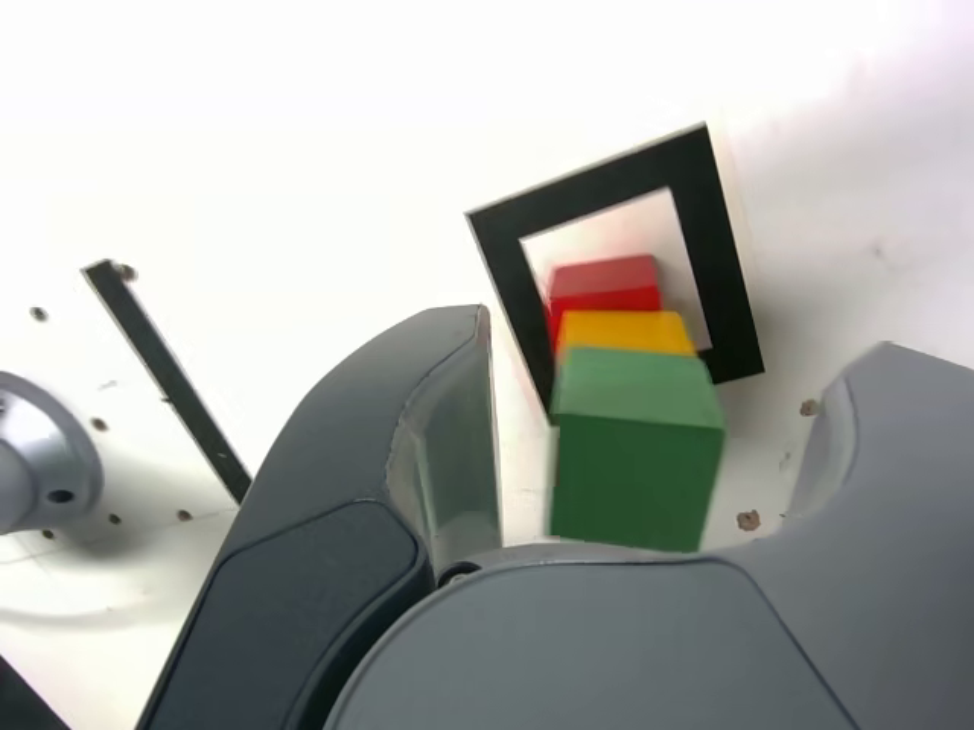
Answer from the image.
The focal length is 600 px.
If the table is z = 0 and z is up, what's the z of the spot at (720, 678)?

It's 0.207 m up.

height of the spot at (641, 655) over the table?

Its height is 0.206 m.

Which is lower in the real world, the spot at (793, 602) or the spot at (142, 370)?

It's the spot at (142, 370).

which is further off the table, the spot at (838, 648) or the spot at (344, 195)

It's the spot at (838, 648).

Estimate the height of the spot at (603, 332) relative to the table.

Its height is 0.060 m.

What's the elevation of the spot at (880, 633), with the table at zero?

It's 0.201 m up.

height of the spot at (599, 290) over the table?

It's 0.038 m up.

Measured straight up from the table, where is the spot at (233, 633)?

It's 0.205 m up.

